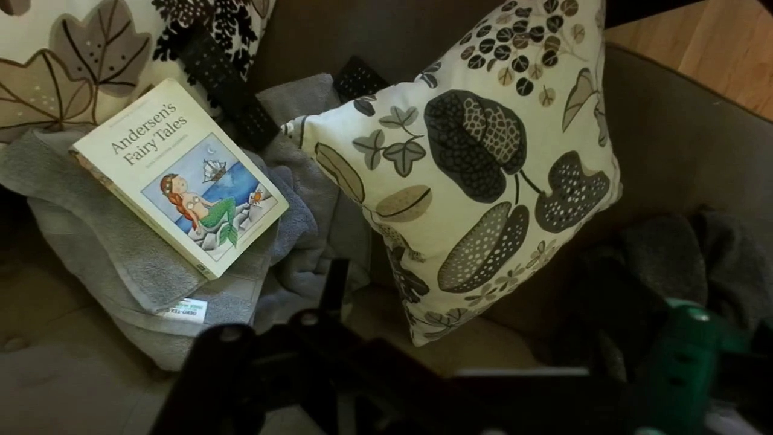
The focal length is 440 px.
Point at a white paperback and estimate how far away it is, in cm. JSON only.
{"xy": [159, 153], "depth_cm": 48.1}
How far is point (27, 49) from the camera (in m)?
0.390
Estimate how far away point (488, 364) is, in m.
0.772
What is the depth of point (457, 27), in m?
0.659
